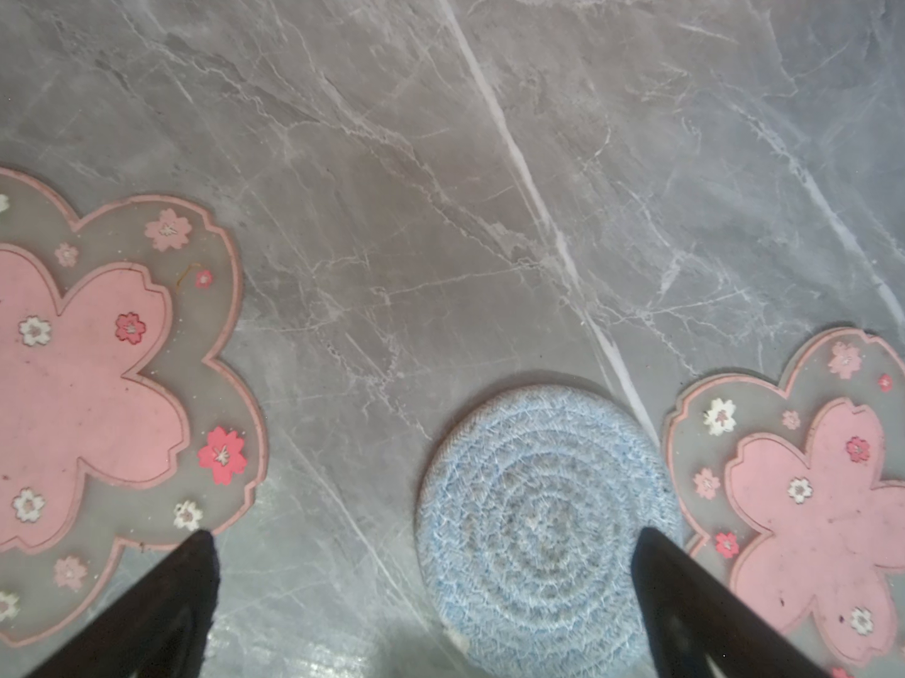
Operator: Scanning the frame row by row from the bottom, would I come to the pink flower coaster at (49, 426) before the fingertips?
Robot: Nope.
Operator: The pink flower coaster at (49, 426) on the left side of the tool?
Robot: Yep
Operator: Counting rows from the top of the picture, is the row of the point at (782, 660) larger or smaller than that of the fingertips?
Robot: The row number is larger for the point at (782, 660).
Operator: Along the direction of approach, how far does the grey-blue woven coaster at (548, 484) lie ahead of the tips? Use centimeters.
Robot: Roughly 5.8 cm.
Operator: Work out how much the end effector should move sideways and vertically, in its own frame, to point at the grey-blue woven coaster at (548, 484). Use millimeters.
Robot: It's 49 mm to the right and 42 mm down.
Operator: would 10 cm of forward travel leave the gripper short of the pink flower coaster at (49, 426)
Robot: Nope
